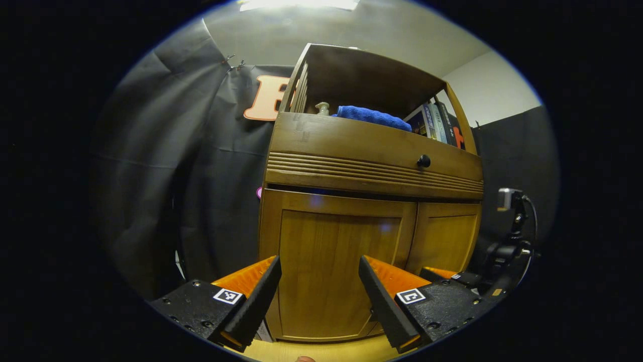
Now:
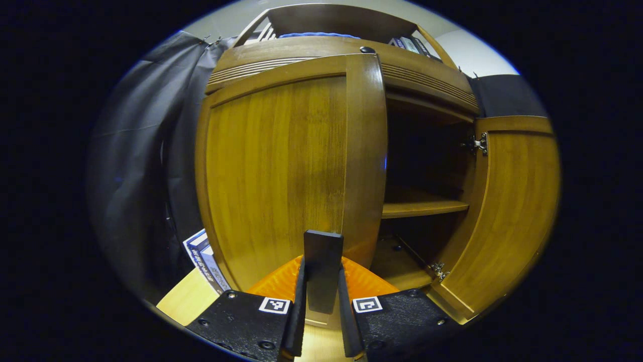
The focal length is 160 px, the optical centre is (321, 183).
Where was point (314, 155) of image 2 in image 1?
hidden
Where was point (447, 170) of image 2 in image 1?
hidden
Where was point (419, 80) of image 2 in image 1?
[453, 182]
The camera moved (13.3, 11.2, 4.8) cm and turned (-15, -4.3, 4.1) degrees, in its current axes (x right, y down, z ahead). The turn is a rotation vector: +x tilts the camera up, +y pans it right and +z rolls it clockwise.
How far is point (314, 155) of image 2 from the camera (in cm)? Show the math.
In image 1: hidden, so can't triangulate
Estimated depth: about 14.3 cm
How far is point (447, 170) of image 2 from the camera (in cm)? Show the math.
In image 1: hidden, so can't triangulate
Estimated depth: about 31.1 cm
